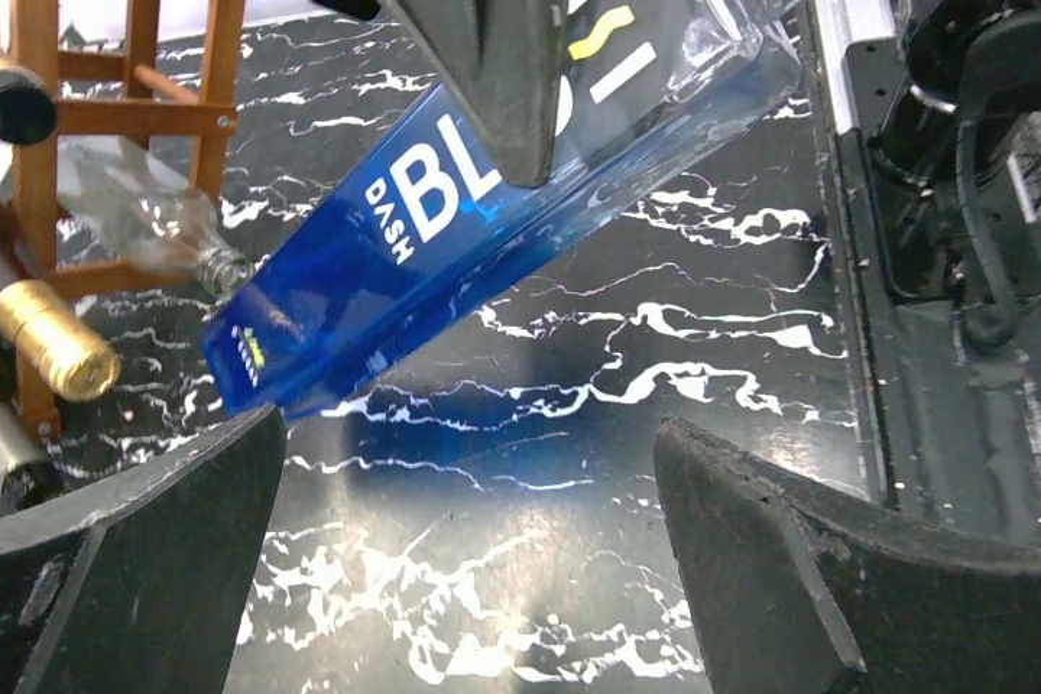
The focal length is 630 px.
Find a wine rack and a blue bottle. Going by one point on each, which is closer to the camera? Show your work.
Wine rack: at (159, 107), depth: about 37.4 cm
Blue bottle: at (424, 237), depth: about 21.0 cm
Depths: 21.0 < 37.4
Closer: blue bottle
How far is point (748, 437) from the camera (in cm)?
32.1
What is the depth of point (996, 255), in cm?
31.3
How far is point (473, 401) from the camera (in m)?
0.37
